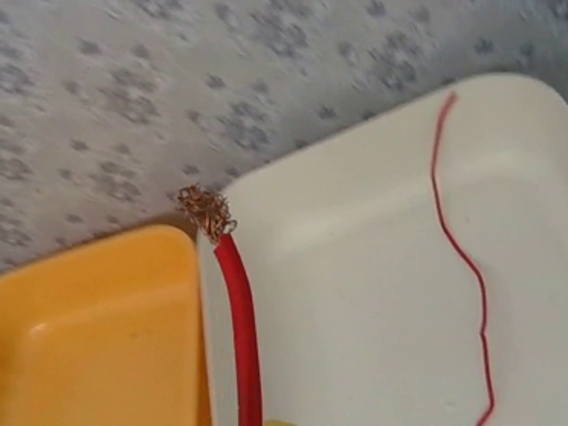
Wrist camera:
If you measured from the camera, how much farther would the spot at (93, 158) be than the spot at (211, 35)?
66 millimeters.
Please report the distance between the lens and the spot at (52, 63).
383 millimeters.
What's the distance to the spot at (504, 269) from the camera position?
403 millimeters.
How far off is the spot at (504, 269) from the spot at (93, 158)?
306 millimeters.
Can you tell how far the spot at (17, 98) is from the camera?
400 millimeters.
